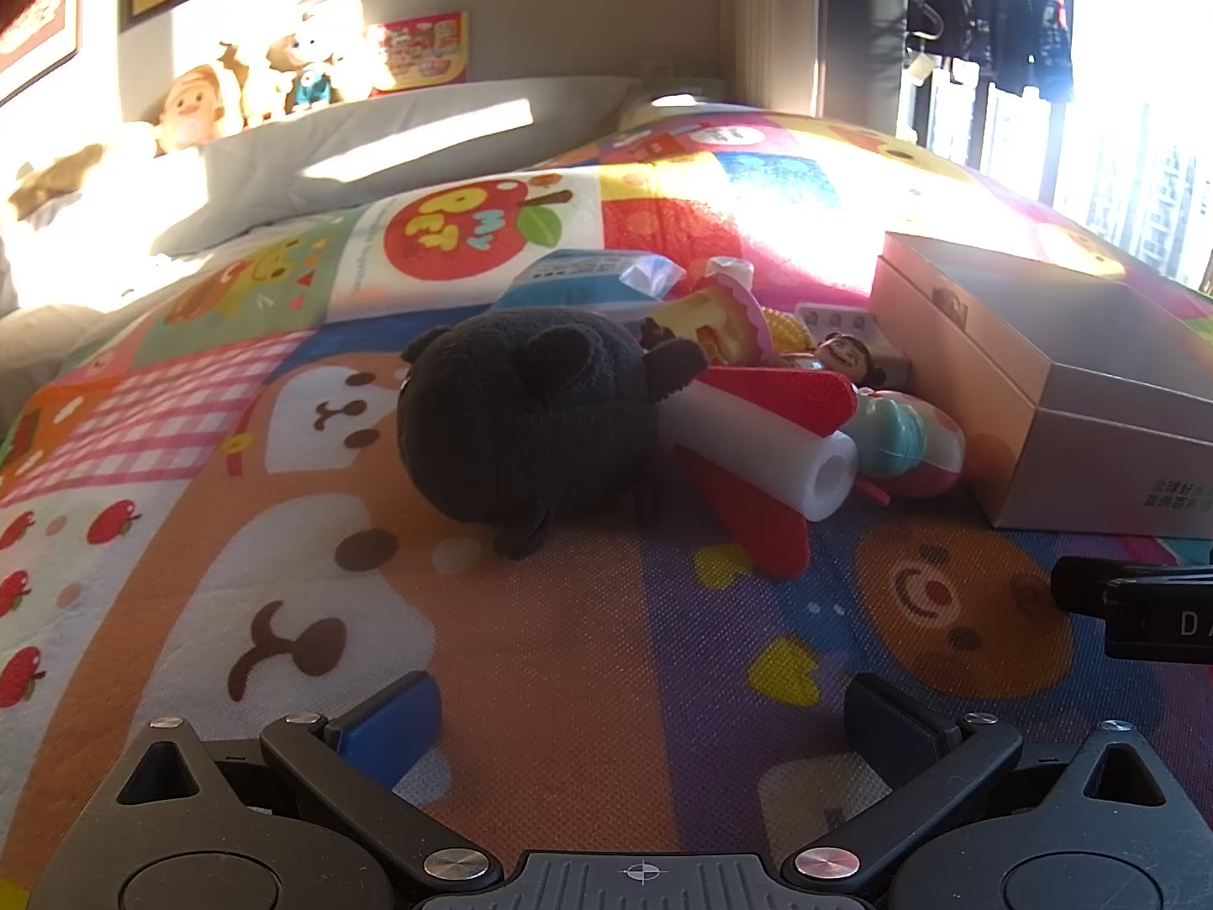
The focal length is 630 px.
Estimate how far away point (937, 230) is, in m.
0.452
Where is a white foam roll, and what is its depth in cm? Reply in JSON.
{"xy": [804, 469], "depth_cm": 18.1}
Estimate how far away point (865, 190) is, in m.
0.465
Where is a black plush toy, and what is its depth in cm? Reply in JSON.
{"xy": [524, 412], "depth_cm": 16.8}
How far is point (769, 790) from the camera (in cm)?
13.7
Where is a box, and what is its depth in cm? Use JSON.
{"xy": [1099, 415], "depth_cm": 18.0}
